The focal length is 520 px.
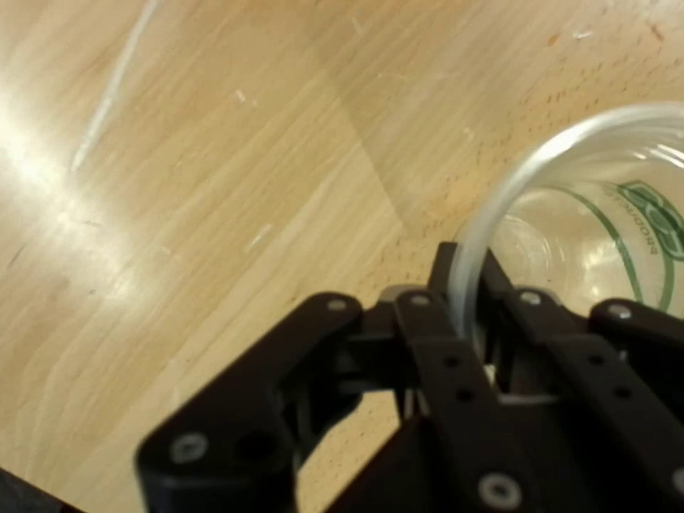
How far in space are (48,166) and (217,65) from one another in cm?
8.8

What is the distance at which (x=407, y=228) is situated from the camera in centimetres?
25.2

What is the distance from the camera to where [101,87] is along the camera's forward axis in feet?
0.76

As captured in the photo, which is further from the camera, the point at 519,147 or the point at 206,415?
the point at 519,147

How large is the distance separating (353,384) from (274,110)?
151mm

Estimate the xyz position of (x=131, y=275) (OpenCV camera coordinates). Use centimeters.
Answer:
(-10.0, 0.9, 25.8)

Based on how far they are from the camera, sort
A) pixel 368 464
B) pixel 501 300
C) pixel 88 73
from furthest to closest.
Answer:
pixel 88 73, pixel 501 300, pixel 368 464

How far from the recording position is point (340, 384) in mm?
116

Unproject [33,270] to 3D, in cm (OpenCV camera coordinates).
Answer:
(-14.4, 0.7, 25.6)

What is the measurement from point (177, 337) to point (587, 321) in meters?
0.21

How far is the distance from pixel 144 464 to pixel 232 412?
1.6 cm

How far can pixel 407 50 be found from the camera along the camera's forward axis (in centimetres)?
22.5

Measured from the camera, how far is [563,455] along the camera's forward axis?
0.264 ft

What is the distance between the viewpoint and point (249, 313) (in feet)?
0.87

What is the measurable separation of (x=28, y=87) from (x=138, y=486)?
0.21 metres

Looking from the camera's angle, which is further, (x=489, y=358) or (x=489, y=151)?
(x=489, y=151)

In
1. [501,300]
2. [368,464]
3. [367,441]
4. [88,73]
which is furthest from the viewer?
[367,441]

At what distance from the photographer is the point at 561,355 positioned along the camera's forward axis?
97mm

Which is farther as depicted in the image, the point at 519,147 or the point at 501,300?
the point at 519,147

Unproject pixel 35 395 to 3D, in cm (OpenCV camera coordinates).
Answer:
(-15.4, 7.1, 27.7)

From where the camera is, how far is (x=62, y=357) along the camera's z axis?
0.27 metres

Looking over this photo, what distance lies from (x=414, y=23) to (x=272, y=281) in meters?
0.13

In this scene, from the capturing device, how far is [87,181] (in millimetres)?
244
